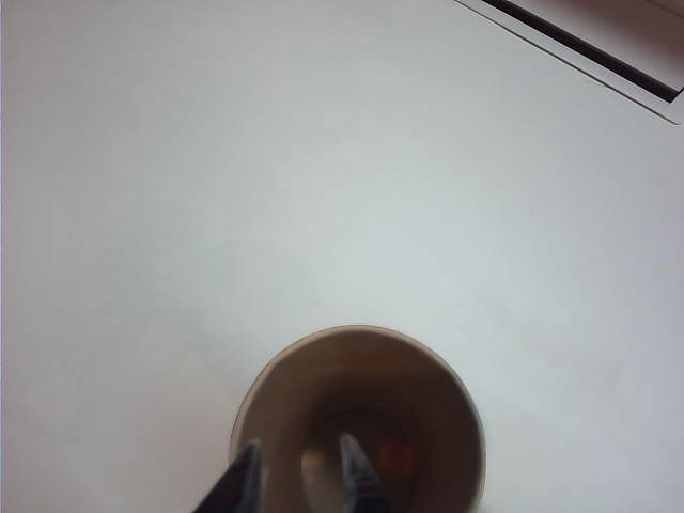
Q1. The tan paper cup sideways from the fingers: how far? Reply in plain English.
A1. The lateral move that lines the hand up with the tan paper cup is 1.5 cm right.

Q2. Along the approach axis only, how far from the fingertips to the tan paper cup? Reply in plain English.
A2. Looking down the gripper's axis, the fingertips are behind the tan paper cup by 8.3 cm.

